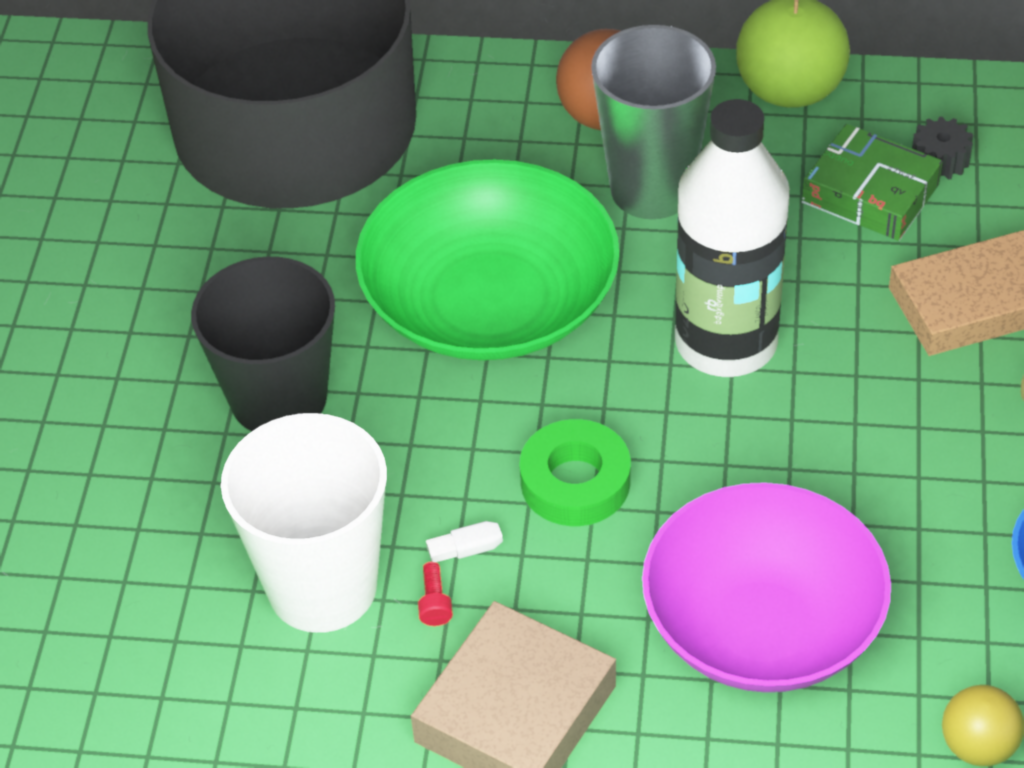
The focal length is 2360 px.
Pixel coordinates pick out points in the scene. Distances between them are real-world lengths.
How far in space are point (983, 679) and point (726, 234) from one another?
286mm

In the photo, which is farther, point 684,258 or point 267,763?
point 684,258

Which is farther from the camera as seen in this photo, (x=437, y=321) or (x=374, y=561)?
(x=437, y=321)

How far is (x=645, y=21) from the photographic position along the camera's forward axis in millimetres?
1958

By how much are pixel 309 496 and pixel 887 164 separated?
44.8 cm

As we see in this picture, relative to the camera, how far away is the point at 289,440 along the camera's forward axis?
1.302 meters

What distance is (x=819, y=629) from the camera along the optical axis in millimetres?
1308

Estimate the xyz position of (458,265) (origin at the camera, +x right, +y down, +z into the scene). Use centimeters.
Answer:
(-3.4, -7.5, 149.6)

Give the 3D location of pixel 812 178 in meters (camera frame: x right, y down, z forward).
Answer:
(0.192, -0.131, 1.507)

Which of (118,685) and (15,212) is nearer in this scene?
(118,685)

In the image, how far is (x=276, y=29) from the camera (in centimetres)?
163.3

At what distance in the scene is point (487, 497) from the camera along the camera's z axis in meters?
1.381

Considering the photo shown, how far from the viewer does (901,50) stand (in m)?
1.952

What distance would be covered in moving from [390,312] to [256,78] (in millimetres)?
256

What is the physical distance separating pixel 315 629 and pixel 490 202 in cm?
33.0

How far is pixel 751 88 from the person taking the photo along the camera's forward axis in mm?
1564

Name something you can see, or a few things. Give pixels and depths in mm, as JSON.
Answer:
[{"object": "bolt", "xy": [433, 598], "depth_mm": 1313}]

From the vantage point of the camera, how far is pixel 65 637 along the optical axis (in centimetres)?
132.8
